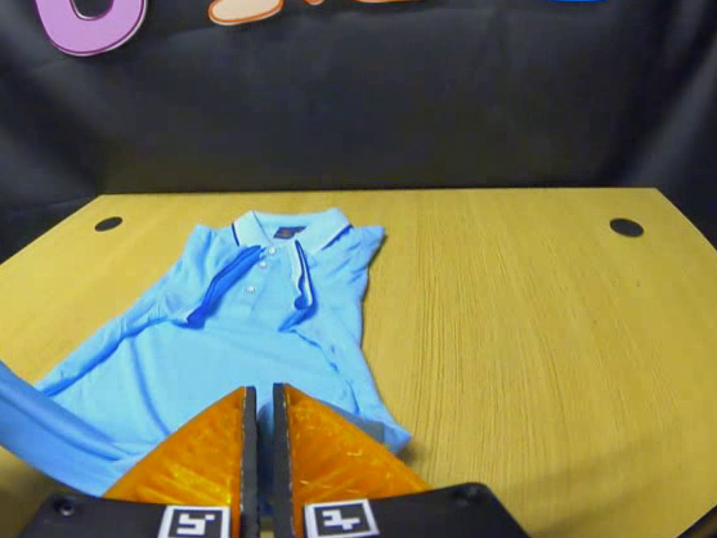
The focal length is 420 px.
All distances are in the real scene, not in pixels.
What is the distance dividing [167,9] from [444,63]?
44.6 cm

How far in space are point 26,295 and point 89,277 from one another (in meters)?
0.106

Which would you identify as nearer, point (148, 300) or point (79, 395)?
point (79, 395)

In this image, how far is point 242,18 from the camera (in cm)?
49.1

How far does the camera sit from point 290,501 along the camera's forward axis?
7.8 centimetres

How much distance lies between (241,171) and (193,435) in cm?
63.8

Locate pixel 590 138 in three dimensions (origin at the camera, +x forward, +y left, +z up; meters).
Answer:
(0.578, -0.404, 0.221)

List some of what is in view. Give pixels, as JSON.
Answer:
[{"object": "hem", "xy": [16, 417]}]

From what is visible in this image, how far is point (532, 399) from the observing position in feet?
1.044

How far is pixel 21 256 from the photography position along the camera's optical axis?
0.530 metres

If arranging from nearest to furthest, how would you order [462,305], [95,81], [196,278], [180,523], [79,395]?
[180,523] → [79,395] → [462,305] → [196,278] → [95,81]

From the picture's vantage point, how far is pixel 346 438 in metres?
0.109

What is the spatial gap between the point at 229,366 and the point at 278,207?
35.1cm

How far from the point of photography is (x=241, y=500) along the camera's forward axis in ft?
0.249

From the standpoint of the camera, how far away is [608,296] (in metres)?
0.410

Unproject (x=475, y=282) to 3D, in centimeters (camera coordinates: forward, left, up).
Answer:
(45.7, -13.5, -2.0)

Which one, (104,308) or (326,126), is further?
(326,126)

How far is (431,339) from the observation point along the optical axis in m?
0.391
